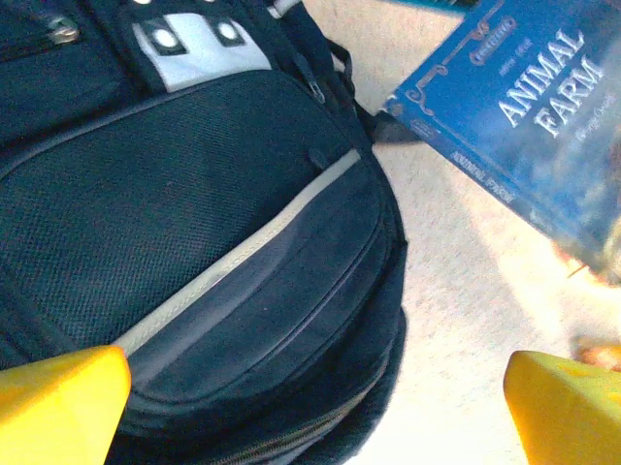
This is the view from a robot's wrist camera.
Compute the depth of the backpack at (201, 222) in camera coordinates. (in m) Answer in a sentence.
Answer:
The backpack appears at a camera distance of 0.21 metres.
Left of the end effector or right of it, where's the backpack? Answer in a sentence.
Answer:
Horizontally, the backpack is offset from the gripper to the left.
